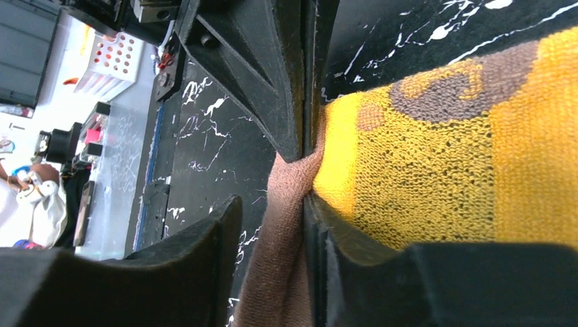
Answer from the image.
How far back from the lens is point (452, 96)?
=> Roughly 11.0 cm.
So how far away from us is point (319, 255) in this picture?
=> That's 11.2 cm.
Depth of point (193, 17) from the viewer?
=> 12.7 cm from the camera.
